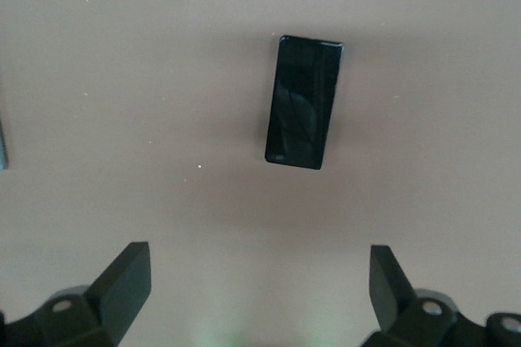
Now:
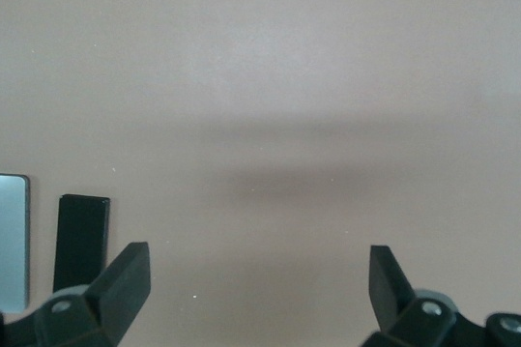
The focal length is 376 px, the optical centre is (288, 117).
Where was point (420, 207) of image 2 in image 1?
[496, 67]
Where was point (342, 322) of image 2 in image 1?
[375, 203]
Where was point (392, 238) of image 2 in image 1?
[451, 106]
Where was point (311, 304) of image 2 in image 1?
[339, 182]
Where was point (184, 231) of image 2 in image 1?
[181, 86]
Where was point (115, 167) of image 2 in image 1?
out of view
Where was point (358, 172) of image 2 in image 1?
[416, 14]
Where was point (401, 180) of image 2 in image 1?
[475, 28]
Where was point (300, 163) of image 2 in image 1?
out of view
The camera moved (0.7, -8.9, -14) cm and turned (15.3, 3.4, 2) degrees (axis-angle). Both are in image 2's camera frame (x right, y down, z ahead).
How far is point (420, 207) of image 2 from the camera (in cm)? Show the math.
Same point in image 1: (496, 67)
Lens distortion: small
With the camera's turn undone = (496, 67) rotated by (-15.3, -3.4, -2) degrees = (467, 161)
Disparity in x = 467 - 420 = 47 px
Pixels from centre = 467 - 288 = 179 px
Depth = (focal length · move right - pixels from centre · move ahead) / disparity = (376 · 0.7 - 179 · (-14)) / 47 = (263.2 - (-2506)) / 47 = 2769.2 / 47 = 58.9 cm
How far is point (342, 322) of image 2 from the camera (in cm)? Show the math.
Same point in image 1: (375, 203)
Lens distortion: small
With the camera's turn undone = (375, 203) rotated by (-15.3, -3.4, -2) degrees = (364, 313)
Disparity in x = 364 - 342 = 22 px
Pixels from centre = 364 - 288 = 76 px
Depth = (focal length · move right - pixels from centre · move ahead) / disparity = (376 · 0.7 - 76 · (-14)) / 22 = (263.2 - (-1064)) / 22 = 1327.2 / 22 = 60.3 cm
